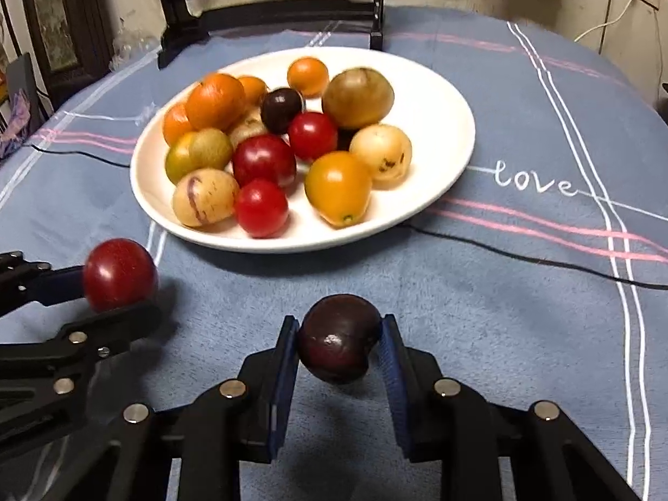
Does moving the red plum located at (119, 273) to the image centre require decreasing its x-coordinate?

No.

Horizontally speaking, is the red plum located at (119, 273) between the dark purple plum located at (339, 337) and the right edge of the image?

No.

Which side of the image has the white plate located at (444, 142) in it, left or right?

Right.

